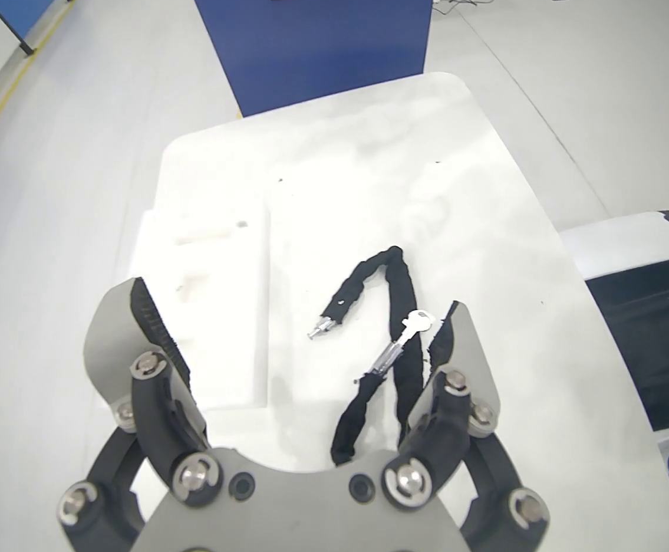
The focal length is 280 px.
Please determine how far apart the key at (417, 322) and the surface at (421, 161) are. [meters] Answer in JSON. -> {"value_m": 0.268}
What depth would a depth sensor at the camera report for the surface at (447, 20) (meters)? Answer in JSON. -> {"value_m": 1.733}
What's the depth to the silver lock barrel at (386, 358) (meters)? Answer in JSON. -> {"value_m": 0.323}
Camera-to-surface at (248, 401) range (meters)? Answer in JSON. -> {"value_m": 0.287}
